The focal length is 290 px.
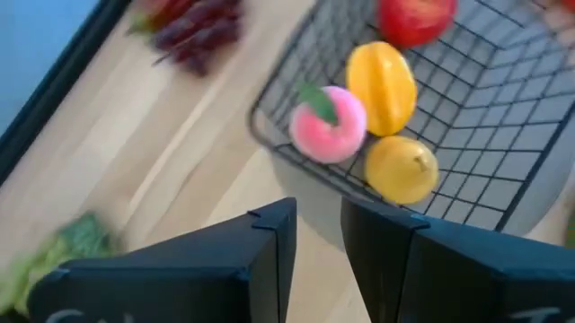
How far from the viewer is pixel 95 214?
36.2 cm

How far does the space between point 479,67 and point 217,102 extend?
329 millimetres

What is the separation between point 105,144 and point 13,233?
16.0 centimetres

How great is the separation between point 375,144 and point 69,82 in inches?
15.24

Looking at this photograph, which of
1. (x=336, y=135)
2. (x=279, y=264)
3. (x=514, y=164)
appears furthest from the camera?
(x=514, y=164)

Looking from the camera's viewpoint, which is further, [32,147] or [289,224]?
[32,147]

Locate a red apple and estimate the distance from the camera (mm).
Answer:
[413, 18], 295 mm

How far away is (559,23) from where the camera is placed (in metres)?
0.359

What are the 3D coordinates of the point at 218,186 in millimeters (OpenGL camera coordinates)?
(-88, -27, -361)

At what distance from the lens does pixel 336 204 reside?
35.7cm

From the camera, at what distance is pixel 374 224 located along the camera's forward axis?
78 millimetres

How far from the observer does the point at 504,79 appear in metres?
0.354

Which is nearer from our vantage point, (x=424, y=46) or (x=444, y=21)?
(x=444, y=21)

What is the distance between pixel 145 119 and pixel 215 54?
12.2 centimetres

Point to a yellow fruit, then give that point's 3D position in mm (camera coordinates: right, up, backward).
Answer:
(401, 169), at (111, -5, -289)

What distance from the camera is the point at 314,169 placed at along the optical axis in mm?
360

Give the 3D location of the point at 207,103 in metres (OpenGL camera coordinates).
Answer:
(-0.103, 0.076, -0.367)

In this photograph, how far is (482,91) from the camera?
0.355 metres

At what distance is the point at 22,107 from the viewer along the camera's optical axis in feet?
1.164

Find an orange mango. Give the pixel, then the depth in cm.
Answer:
(382, 88), 30.1 cm
